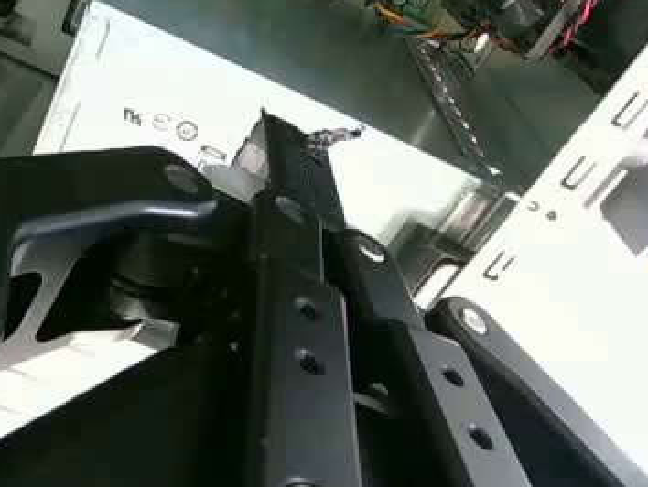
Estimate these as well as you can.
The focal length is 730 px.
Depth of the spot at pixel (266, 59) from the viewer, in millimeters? 223 mm
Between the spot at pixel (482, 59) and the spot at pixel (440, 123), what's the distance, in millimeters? 76 mm
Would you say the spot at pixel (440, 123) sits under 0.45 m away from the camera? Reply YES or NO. YES
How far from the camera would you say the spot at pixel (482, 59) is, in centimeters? 32 cm
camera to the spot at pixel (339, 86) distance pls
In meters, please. 0.24 m
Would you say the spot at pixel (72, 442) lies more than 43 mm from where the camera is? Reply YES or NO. YES
